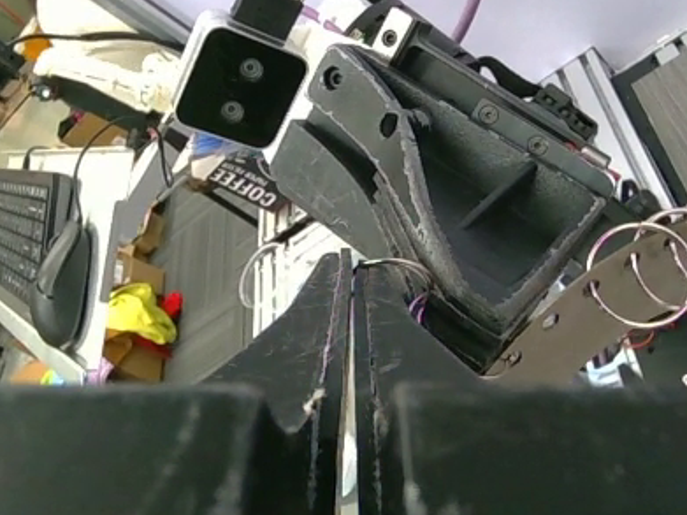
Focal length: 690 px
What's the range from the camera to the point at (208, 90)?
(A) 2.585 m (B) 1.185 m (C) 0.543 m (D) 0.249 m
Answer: D
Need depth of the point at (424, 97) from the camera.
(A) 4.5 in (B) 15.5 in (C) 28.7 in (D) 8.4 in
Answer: D
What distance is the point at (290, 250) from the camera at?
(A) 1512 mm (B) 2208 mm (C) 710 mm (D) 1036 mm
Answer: D
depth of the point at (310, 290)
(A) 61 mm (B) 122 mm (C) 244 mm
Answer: B
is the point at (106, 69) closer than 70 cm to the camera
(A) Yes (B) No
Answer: B
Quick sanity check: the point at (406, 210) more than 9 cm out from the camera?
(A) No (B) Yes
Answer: B
